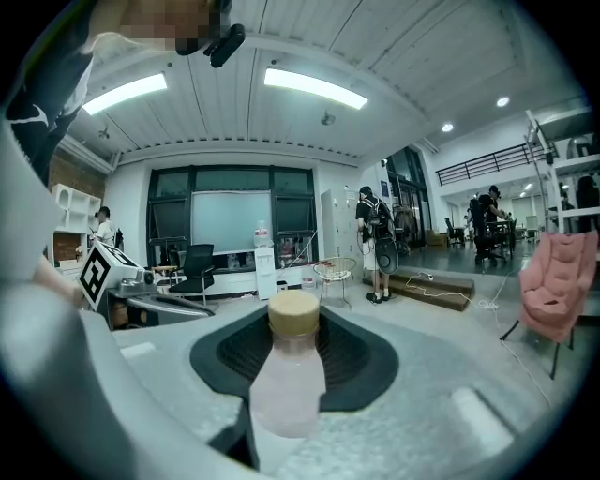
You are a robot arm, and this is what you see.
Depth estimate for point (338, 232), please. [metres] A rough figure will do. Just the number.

2.5

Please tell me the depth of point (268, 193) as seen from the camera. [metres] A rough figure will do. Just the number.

2.9

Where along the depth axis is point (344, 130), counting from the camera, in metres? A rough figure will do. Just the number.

2.2

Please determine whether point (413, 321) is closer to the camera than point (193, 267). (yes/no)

yes

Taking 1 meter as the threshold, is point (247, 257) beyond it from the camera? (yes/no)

yes

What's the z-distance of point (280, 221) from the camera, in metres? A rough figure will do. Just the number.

3.0

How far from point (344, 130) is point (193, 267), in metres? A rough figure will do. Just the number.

3.5

